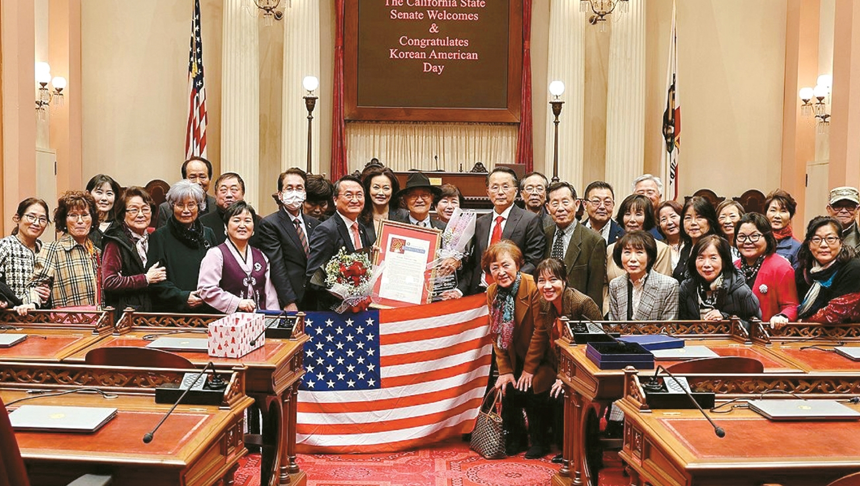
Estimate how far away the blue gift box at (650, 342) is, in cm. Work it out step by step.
Edge pixels: (619, 340), (682, 339)
Real size parallel to the image plane ≈ 32.8 cm
Size in pixels = √((682 - 619)² + (340 - 339)²) = 63 px
Focal length ≈ 800 px
Depth = focal length × real size / size in pixels = 800 × 32.8 / 63 = 416.5 cm
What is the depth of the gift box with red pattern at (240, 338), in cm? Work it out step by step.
Edge pixels: (208, 335), (265, 335)
Real size parallel to the image plane ≈ 27.2 cm
Size in pixels = 265 - 208 = 57 px
Depth = focal length × real size / size in pixels = 800 × 27.2 / 57 = 381.8 cm
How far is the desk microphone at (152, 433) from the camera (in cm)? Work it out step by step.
Edge pixels: (212, 365), (143, 441)
Real size parallel to the image plane ≈ 34.5 cm
Size in pixels = √((212 - 143)² + (441 - 365)²) = 103 px
Depth = focal length × real size / size in pixels = 800 × 34.5 / 103 = 268.0 cm
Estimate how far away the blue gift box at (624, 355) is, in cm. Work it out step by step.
Edge pixels: (586, 356), (653, 355)
Real size parallel to the image plane ≈ 31.4 cm
Size in pixels = √((653 - 586)² + (356 - 355)²) = 67 px
Depth = focal length × real size / size in pixels = 800 × 31.4 / 67 = 374.9 cm
